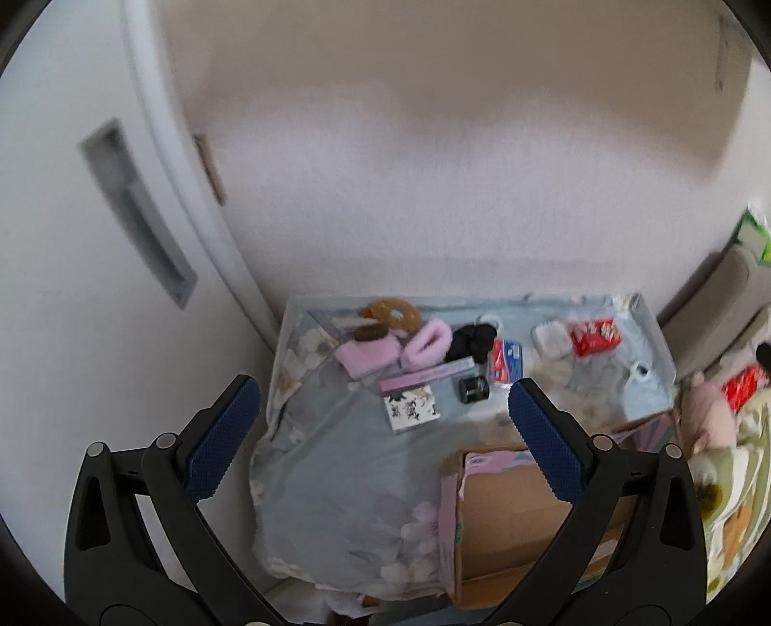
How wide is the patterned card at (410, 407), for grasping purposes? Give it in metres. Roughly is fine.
Looks like 0.06 m.
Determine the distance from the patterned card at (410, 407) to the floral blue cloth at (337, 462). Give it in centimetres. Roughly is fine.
Somewhere around 12 cm.
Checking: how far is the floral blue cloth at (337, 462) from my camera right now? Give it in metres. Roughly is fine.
0.33 m or so.
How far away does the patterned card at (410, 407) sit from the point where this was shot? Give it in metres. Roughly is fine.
I'd estimate 0.37 m.
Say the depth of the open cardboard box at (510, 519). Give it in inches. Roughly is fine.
11 in, roughly.
